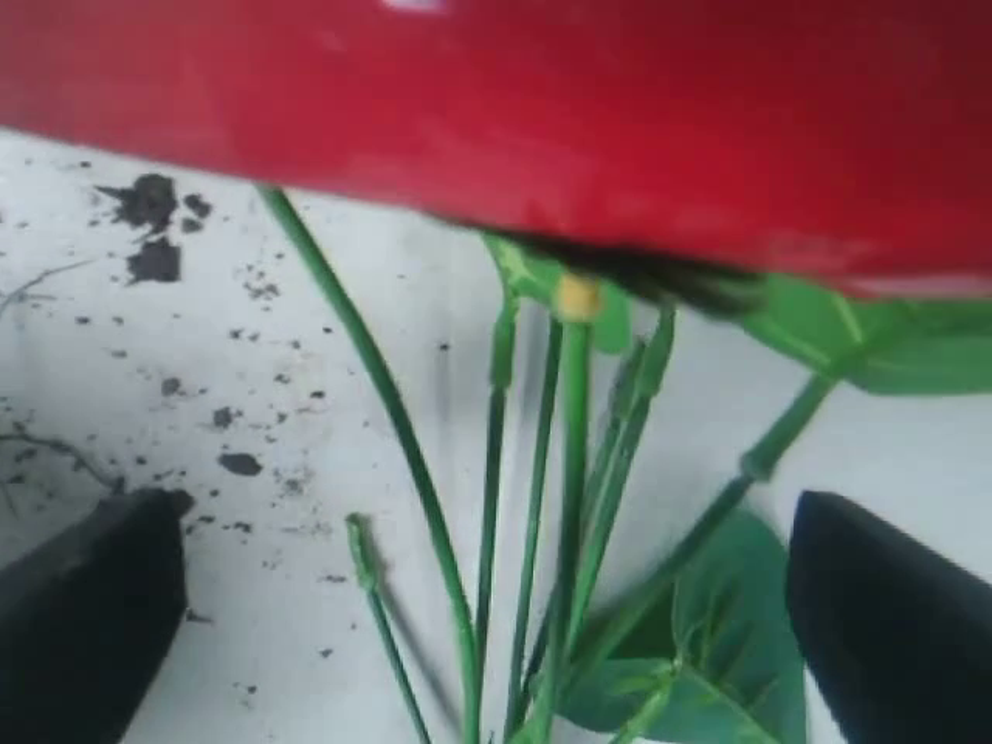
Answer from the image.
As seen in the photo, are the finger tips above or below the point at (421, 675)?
In the photo, the finger tips are above the point at (421, 675).

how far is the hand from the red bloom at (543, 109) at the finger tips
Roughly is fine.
0.09 m, roughly.

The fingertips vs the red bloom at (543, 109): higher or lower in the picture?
The fingertips are lower in the picture.

